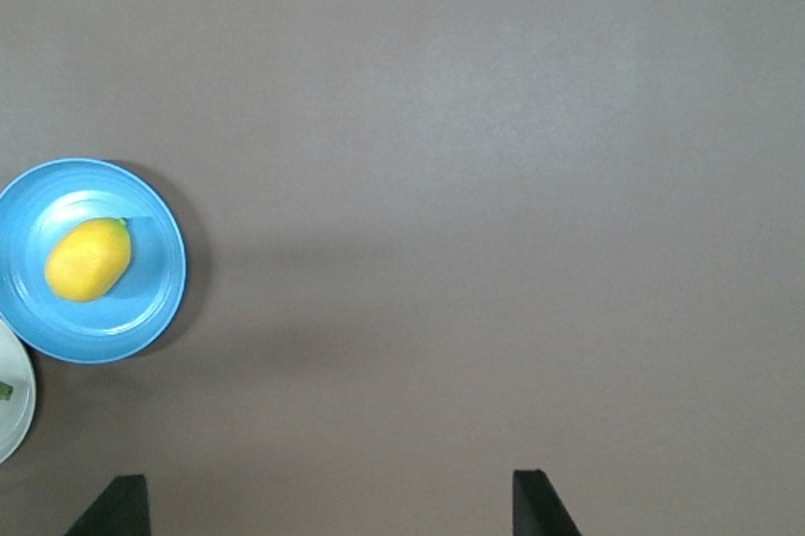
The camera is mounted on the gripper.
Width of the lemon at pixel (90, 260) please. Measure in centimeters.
~5.7cm
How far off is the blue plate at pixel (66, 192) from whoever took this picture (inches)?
~22.9in
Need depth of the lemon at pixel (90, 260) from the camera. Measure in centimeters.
~53.5cm
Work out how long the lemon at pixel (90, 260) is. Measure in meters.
~0.086m
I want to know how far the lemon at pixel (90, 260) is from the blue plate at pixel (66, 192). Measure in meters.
~0.090m
